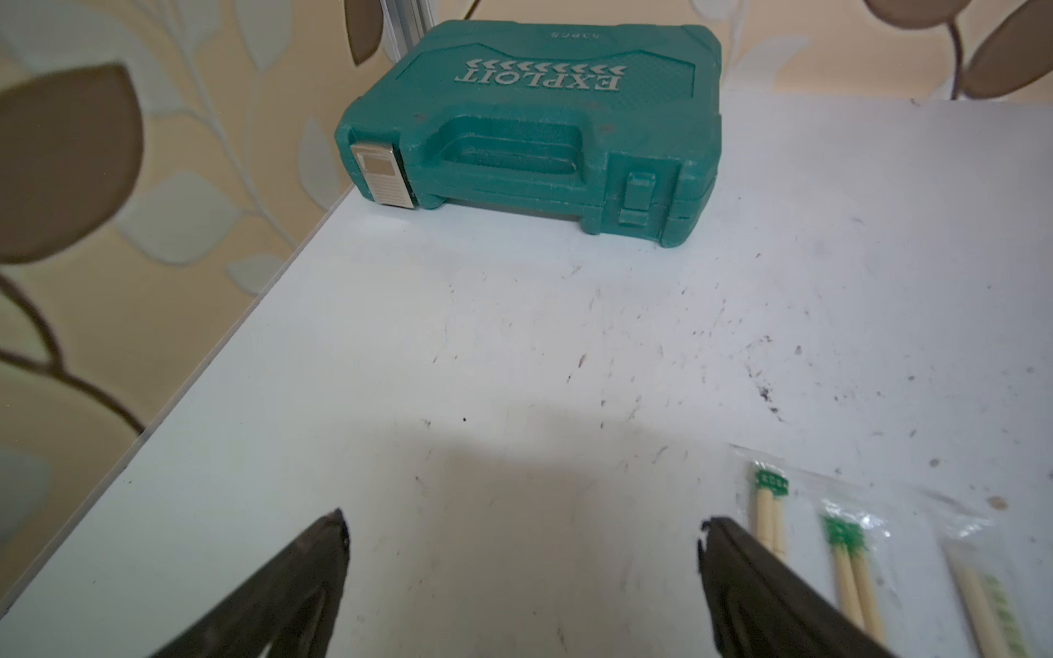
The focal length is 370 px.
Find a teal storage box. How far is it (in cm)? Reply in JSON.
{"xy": [565, 119], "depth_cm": 23.2}
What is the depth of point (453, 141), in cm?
25.7
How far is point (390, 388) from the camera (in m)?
0.199
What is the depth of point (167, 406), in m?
0.215
